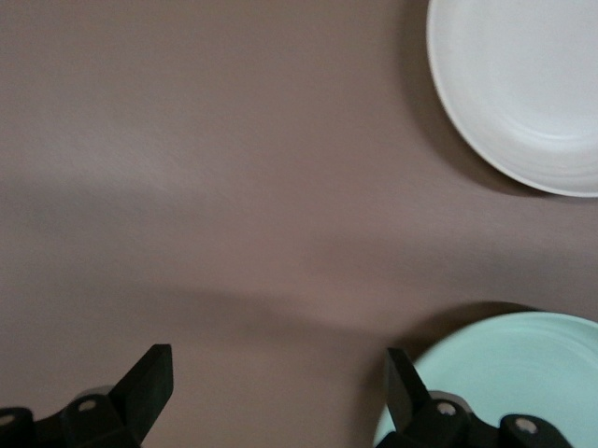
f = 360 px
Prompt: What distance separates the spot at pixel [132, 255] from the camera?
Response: 9.7in

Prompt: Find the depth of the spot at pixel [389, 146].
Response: 9.5in

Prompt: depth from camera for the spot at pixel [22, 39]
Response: 9.5in

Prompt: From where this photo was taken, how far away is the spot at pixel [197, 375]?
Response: 9.8in

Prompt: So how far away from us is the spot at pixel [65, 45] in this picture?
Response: 9.5in

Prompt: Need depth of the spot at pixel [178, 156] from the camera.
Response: 9.6in

